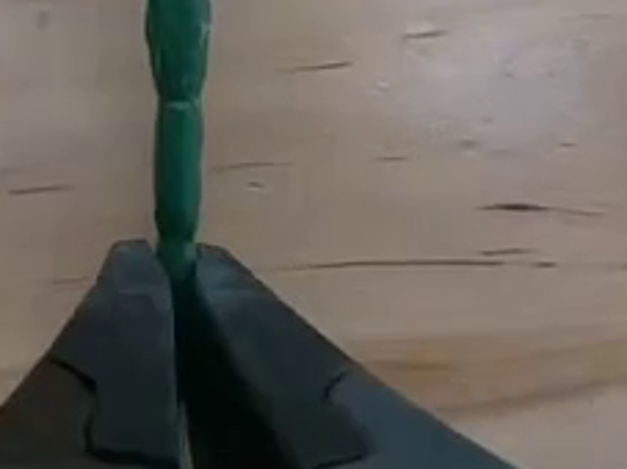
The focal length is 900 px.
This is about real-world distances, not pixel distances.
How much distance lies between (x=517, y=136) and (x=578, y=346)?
0.076 feet

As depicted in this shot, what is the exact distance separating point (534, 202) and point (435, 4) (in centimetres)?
2.3

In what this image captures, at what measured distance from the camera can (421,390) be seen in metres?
0.103

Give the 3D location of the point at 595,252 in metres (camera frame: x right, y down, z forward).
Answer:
(0.028, 0.001, 0.101)

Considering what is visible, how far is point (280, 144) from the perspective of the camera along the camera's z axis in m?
0.096

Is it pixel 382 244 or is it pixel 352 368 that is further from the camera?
pixel 382 244

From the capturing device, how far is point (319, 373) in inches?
3.04

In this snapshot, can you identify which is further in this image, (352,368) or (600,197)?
(600,197)

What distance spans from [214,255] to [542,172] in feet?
0.114

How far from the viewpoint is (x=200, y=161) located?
95 millimetres

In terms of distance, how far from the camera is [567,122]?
0.098 metres

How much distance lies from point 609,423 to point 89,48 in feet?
0.221

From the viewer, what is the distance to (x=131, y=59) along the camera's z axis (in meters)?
0.092

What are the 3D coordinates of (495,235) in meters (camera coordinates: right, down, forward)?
(0.018, 0.000, 0.100)

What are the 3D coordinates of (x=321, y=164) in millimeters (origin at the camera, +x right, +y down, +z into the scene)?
(0, -8, 97)

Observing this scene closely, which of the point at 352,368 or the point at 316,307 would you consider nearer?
the point at 352,368

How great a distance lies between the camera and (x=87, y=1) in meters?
0.091

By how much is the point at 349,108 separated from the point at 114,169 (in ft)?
0.084

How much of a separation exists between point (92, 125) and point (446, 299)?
4.2cm

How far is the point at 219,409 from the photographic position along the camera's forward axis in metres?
0.082

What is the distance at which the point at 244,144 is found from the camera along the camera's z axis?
0.095 metres
